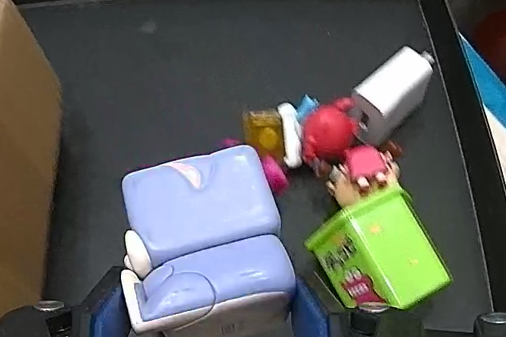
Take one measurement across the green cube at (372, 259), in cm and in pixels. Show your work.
True size ≈ 4.7 cm
Edges: (331, 285), (423, 229)
Apparent size = √((423 - 331)² + (285 - 229)²) = 108 px
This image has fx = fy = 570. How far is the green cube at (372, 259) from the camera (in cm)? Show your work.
Depth = focal length · true size / apparent size = 570 · 4.7 / 108 = 24.8 cm
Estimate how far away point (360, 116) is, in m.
0.296
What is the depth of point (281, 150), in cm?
29.0
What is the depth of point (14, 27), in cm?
24.9
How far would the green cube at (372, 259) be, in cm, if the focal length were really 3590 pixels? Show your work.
Depth = focal length · true size / apparent size = 3590 · 4.7 / 108 = 156.2 cm
